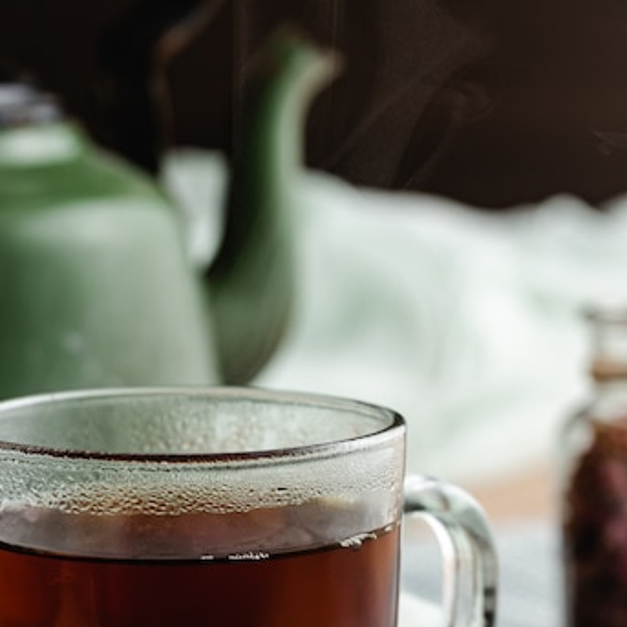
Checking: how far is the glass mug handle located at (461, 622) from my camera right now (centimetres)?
Looks like 50.7 cm.
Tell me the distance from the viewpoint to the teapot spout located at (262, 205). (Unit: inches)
About 29.5 in.
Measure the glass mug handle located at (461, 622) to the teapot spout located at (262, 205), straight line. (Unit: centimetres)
I get 27.0 cm.
